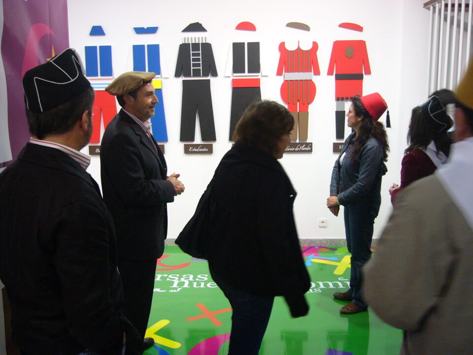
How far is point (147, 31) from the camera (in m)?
4.850
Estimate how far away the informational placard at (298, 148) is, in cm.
498.4
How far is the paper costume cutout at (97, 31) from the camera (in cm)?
500.2
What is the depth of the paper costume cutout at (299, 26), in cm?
490.2
